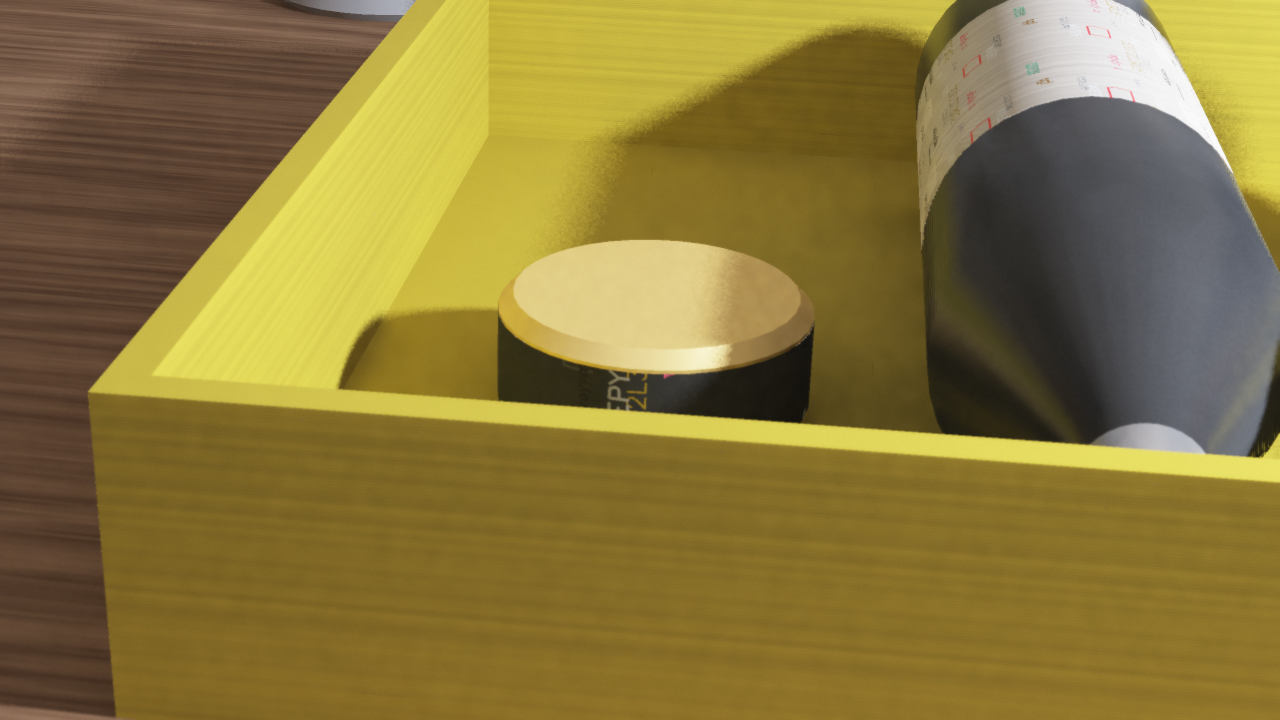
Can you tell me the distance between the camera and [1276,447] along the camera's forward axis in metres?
0.558

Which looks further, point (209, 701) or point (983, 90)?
point (983, 90)

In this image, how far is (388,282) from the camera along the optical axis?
623 millimetres

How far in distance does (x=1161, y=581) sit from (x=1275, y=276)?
118 mm

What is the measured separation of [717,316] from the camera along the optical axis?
0.539 meters

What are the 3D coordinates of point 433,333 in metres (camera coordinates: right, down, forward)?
(-0.061, -0.008, 0.610)

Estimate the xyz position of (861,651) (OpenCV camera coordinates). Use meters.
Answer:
(0.043, 0.057, 0.405)

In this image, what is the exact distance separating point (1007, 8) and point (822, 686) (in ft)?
1.003

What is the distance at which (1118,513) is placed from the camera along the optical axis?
0.387m

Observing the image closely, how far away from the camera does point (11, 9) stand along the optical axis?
93.8 cm

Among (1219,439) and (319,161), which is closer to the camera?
(1219,439)

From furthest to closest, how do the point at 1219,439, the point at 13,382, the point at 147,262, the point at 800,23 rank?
1. the point at 800,23
2. the point at 147,262
3. the point at 13,382
4. the point at 1219,439

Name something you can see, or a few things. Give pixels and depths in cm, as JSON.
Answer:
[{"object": "can", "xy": [657, 333], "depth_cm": 52.7}]

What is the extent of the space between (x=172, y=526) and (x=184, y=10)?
0.580 meters

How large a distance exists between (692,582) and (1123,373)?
0.364 ft

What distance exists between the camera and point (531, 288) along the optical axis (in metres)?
0.552

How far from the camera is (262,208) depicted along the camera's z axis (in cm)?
49.6

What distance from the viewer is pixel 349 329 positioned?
1.889ft
